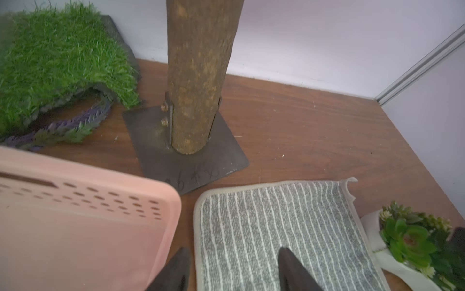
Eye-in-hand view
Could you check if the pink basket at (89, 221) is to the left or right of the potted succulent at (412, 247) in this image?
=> Left.
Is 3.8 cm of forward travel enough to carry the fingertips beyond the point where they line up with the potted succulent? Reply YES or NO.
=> NO.
